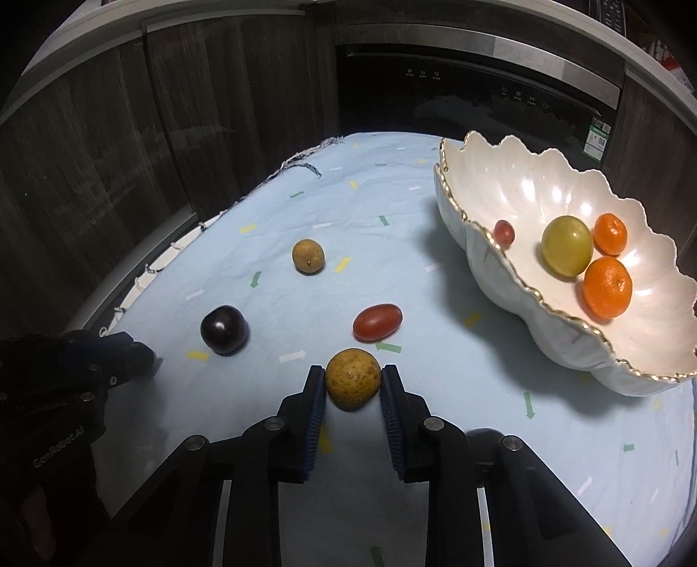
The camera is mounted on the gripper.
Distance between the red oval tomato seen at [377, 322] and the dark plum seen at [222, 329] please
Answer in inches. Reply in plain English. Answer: Roughly 3.4 inches in a straight line.
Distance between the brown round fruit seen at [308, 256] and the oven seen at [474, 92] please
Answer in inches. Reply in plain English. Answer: Roughly 18.7 inches in a straight line.
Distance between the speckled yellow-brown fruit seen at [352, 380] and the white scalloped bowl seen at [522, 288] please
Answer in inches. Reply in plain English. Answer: Roughly 3.3 inches in a straight line.
